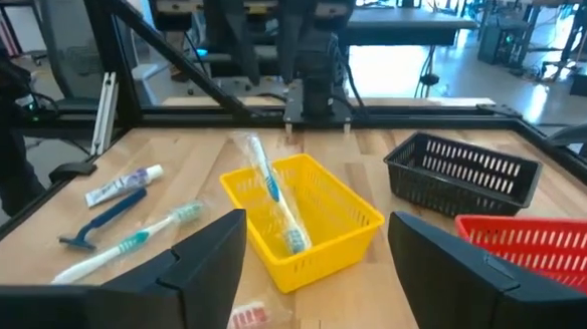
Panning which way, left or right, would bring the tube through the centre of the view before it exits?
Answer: left
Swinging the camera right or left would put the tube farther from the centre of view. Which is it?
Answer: right
